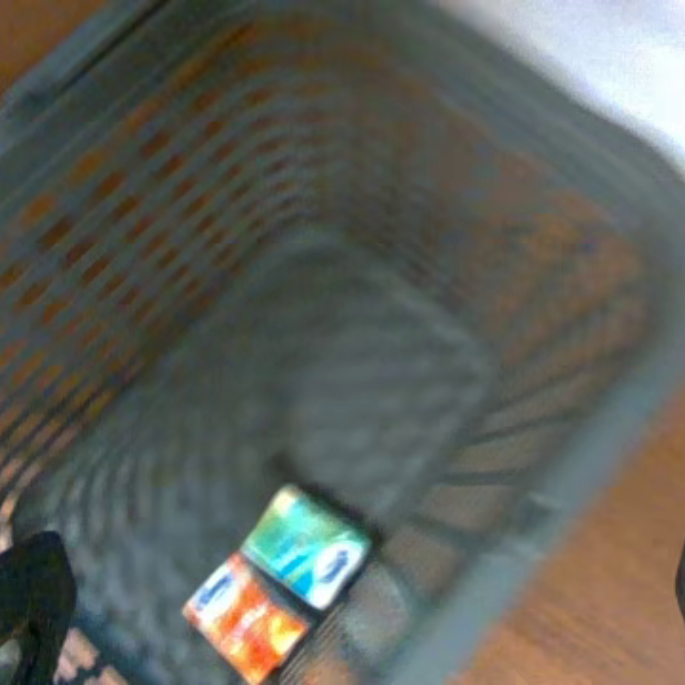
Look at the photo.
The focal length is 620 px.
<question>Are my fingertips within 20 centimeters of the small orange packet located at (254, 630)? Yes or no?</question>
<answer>No</answer>
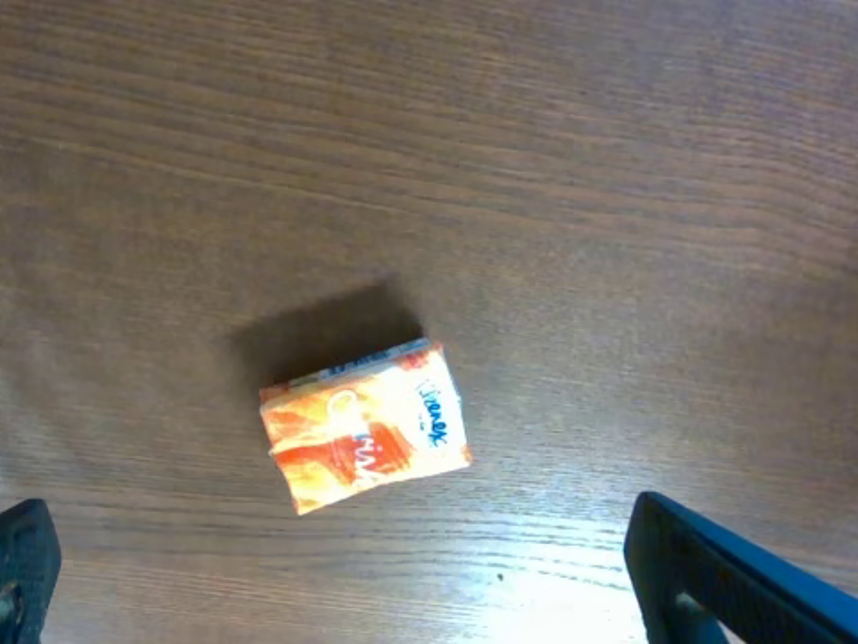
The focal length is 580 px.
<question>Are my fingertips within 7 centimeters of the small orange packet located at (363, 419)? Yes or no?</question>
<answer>No</answer>
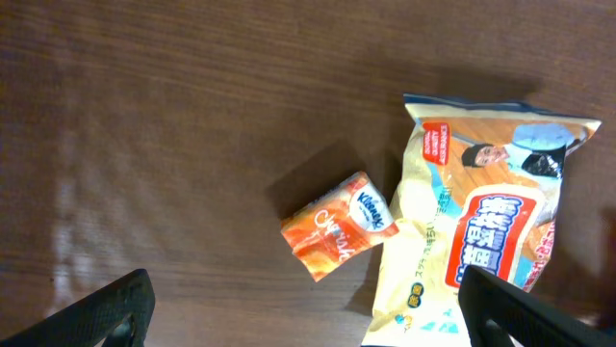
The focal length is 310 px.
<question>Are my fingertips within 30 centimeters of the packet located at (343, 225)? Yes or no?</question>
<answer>Yes</answer>
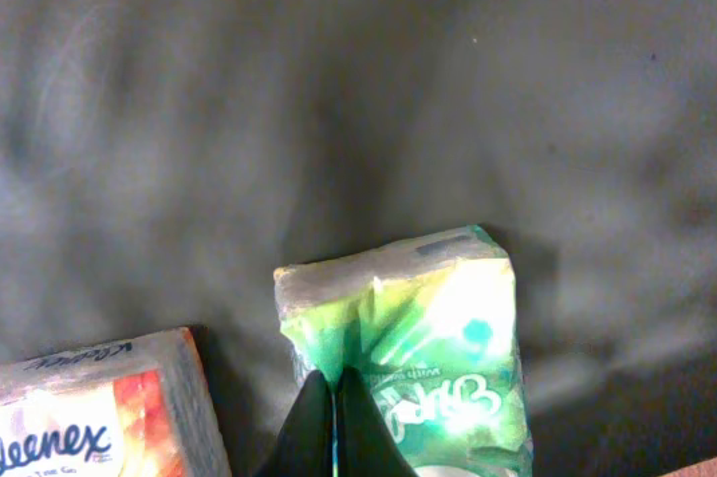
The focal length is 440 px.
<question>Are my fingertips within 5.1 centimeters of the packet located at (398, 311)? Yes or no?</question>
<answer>Yes</answer>
